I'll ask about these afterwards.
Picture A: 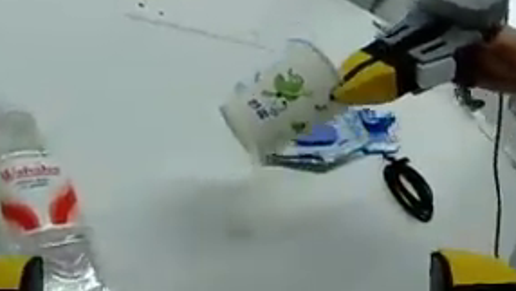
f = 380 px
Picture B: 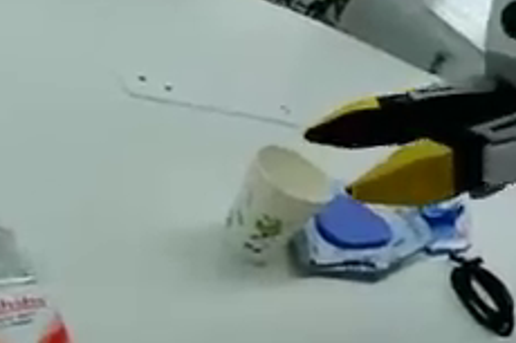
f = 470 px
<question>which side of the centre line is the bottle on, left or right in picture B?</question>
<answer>Left</answer>
